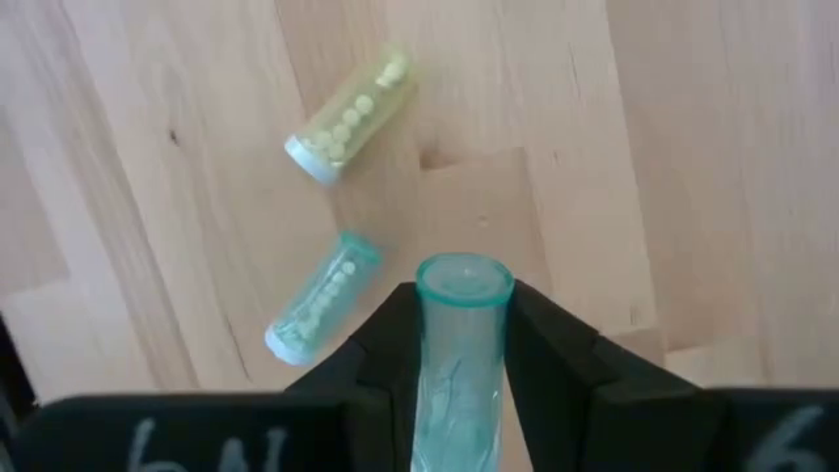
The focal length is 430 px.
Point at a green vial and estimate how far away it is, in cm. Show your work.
Position in the image: (321, 300)
Endpoints: (280, 358), (370, 243)
Span in the image = √((370 − 280)² + (358 − 243)²) = 146 px
Real span ≈ 7.7 cm
Depth = focal length × real span ÷ span in the image = 430 × 7.7 ÷ 146 = 22.7 cm
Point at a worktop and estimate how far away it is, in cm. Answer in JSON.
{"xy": [682, 156], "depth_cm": 19.4}
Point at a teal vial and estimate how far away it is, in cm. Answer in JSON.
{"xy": [462, 344], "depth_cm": 9.4}
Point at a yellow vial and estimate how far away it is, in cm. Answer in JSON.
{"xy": [350, 110], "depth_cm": 19.5}
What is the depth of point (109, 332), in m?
0.225
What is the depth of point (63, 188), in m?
0.213
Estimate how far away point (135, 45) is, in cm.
20.0
